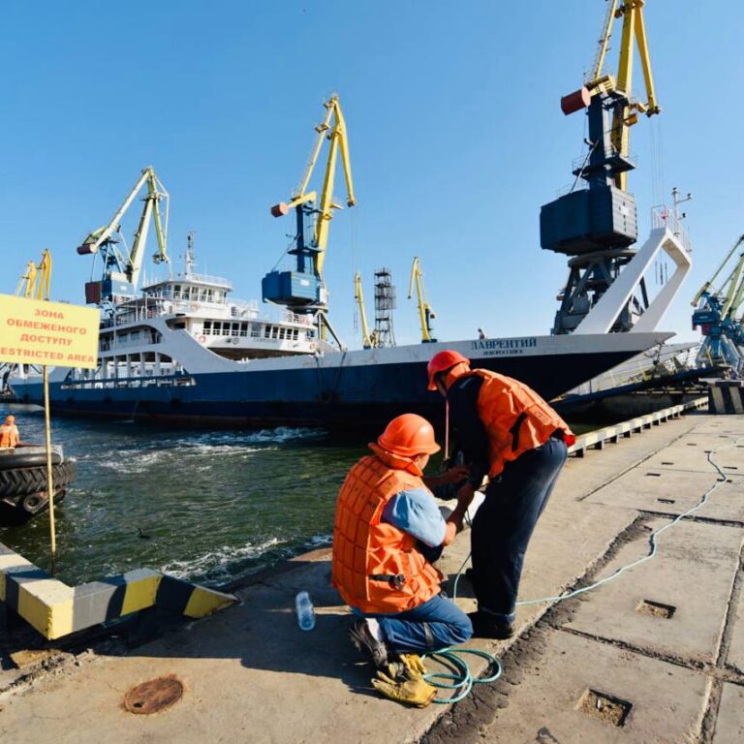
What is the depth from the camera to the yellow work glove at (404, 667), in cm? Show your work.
Opposite edges: (387, 669), (426, 669)
Physical size across the view: about 17.4 cm
Size in the image = 426 - 387 = 39 px
Focal length: about 470 px
Depth = focal length * physical size / size in the image = 470 * 17.4 / 39 = 209.7 cm
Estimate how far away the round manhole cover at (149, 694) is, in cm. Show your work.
Opposite edges: (122, 706), (184, 685)
Physical size across the view: about 28.2 cm
Size in the image = sqrt((184 - 122)^2 + (706 - 685)^2) = 65 px
Depth = focal length * physical size / size in the image = 470 * 28.2 / 65 = 203.9 cm
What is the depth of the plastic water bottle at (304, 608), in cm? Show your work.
Opposite edges: (301, 591), (308, 631)
Physical size across the view: about 21.9 cm
Size in the image = sqrt((308 - 301)^2 + (631 - 591)^2) = 41 px
Depth = focal length * physical size / size in the image = 470 * 21.9 / 41 = 251.0 cm
